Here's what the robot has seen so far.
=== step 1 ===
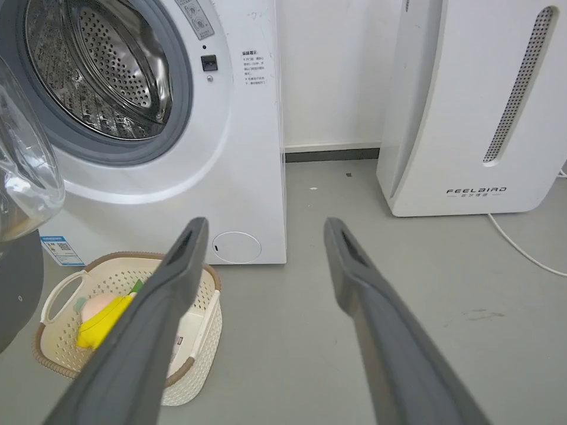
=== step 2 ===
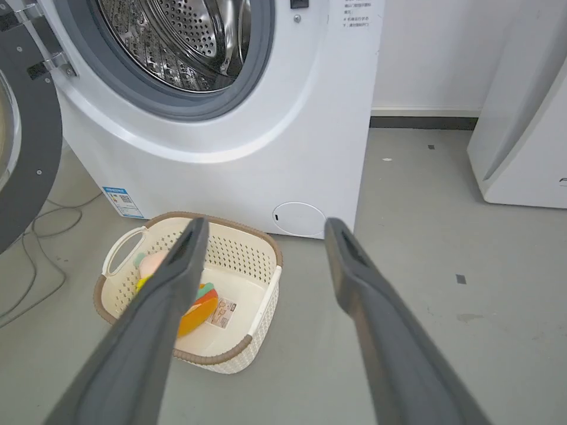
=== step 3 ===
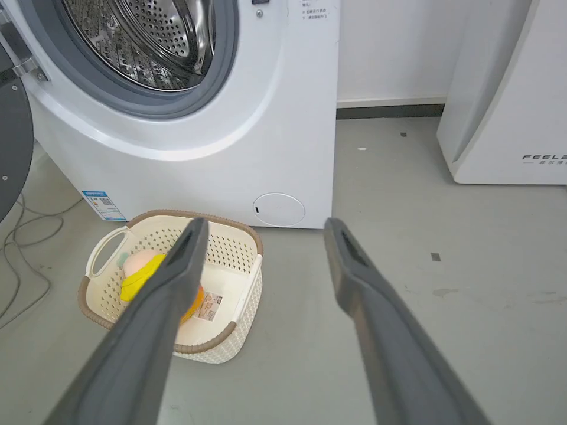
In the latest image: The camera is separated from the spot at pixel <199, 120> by 504 millimeters.
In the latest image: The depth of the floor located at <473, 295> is 568 millimeters.
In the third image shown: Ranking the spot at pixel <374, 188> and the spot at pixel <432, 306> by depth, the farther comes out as the spot at pixel <374, 188>.
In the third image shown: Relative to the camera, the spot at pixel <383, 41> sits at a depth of 814 millimeters.
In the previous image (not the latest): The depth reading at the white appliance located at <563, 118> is 523 millimeters.
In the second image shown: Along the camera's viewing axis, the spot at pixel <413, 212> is 731 millimeters out.
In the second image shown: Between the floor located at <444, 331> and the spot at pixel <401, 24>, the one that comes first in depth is the floor located at <444, 331>.
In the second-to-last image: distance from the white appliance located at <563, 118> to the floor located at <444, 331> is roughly 428 millimeters
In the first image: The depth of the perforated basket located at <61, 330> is 490 millimeters.
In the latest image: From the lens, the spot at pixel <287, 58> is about 395 millimeters away.
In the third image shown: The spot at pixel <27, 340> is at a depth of 574 millimeters.
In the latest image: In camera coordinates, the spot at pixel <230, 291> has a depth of 604 millimeters.
